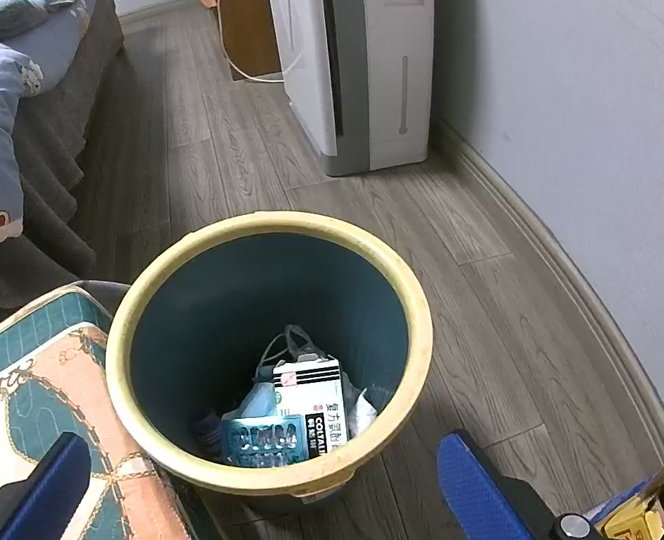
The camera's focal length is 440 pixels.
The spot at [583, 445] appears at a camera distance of 50 centimeters.
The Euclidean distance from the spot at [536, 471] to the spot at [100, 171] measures 113 centimeters.
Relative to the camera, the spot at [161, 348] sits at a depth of 38 centimeters.
